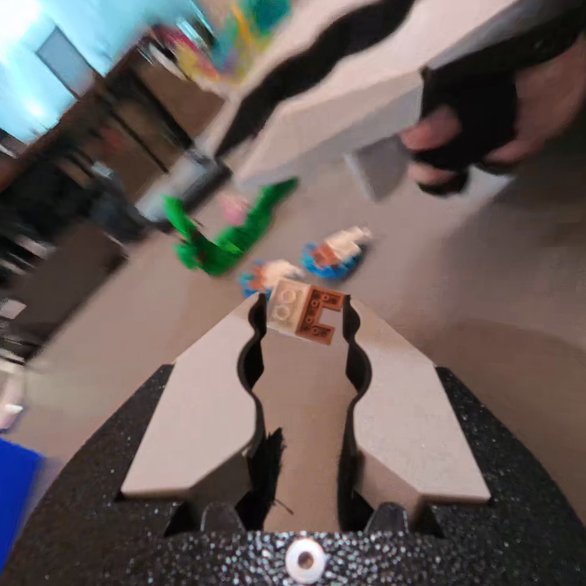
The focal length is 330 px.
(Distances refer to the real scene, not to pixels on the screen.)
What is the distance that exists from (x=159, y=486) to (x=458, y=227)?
0.21 metres

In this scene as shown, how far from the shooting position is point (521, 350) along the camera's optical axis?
0.478 ft

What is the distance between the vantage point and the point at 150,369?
0.30 metres

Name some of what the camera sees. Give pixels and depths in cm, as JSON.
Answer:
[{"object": "bench", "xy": [505, 364], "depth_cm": 14.6}]

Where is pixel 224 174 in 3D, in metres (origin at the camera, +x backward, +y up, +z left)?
(-0.483, 0.157, 0.092)

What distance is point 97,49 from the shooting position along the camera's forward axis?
3057 millimetres

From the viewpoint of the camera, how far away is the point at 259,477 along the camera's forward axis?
0.17 metres

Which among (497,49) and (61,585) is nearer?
(61,585)

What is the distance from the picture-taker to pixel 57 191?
230.5cm

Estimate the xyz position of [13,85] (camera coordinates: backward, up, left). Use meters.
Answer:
(-3.018, 1.660, 2.283)

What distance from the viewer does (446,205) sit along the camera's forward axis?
23.1cm

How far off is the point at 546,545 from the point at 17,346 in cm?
67.0

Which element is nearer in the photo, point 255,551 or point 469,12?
point 255,551

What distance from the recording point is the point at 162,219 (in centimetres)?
47.6

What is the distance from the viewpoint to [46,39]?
6.578 feet

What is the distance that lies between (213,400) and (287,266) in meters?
0.19

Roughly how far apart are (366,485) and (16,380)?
570mm

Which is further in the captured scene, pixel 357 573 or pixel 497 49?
pixel 497 49
